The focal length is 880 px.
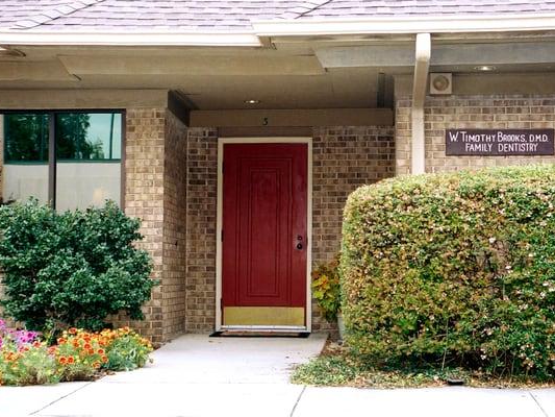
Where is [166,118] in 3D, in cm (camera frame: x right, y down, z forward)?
(-130, -105, 1032)

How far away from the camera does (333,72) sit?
9228mm

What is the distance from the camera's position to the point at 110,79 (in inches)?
386

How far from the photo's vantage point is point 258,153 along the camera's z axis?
1179 cm

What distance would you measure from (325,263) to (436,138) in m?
2.89

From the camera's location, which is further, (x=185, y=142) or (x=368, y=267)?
(x=185, y=142)

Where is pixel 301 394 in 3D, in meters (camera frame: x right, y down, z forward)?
(0.19, 1.44, 6.85)

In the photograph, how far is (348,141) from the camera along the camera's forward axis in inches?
455

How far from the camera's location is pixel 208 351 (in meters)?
9.59

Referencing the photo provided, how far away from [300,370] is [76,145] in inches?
166

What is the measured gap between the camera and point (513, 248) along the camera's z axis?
7125mm

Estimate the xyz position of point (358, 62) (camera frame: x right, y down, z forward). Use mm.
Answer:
(809, -1457, 8803)

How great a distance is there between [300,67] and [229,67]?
753mm

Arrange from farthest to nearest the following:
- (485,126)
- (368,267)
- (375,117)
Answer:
1. (375,117)
2. (485,126)
3. (368,267)

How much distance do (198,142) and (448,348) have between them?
18.0 feet

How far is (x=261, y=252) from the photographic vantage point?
11.7 meters

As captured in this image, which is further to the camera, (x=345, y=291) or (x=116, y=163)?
(x=116, y=163)

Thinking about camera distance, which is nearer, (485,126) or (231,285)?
(485,126)

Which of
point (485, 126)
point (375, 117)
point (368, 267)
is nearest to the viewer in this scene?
point (368, 267)

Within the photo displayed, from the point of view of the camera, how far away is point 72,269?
911cm

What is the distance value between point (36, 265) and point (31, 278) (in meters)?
0.19

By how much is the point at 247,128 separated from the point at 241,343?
298 cm

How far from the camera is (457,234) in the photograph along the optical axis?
23.6 feet
